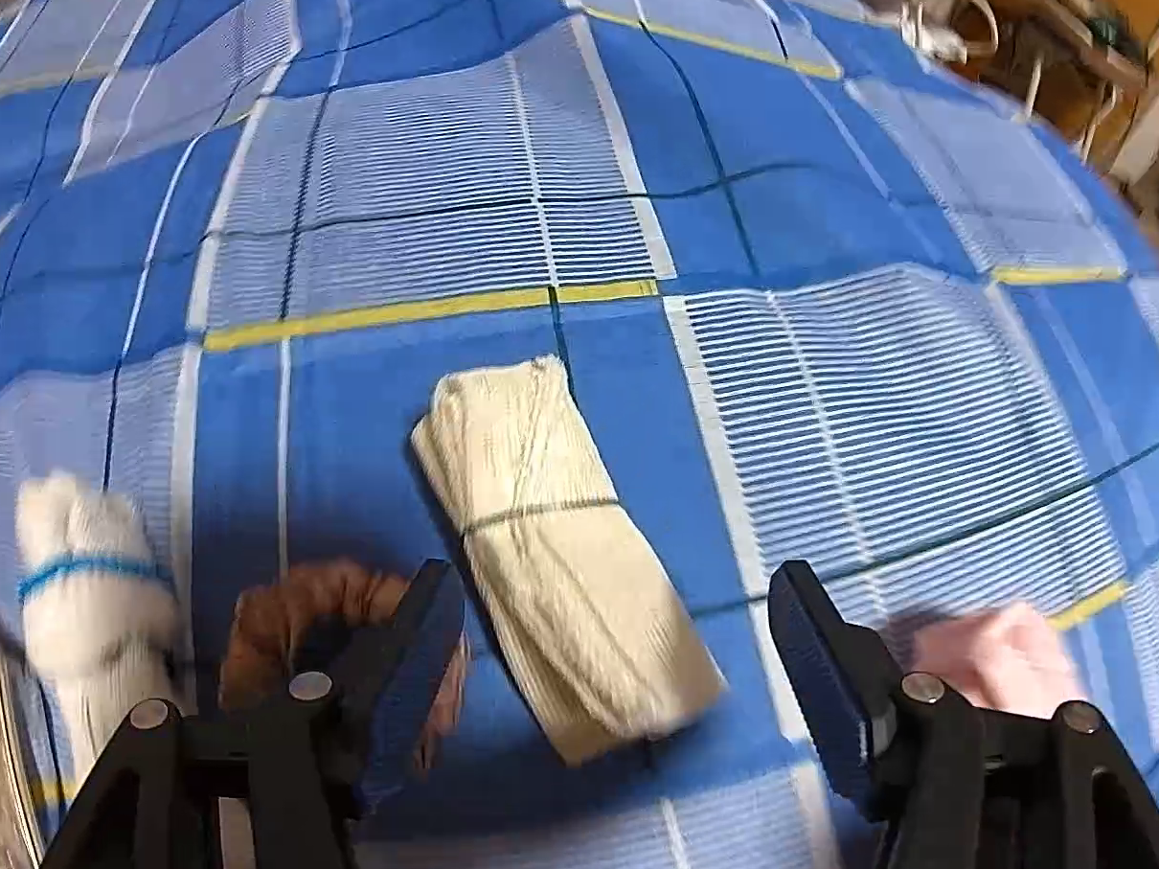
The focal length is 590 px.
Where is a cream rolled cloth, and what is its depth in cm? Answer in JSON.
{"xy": [559, 557], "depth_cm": 13.6}
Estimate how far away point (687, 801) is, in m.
0.132
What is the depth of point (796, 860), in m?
0.124
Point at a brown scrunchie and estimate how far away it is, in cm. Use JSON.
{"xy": [310, 619], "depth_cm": 12.5}
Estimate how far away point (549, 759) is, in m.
0.134
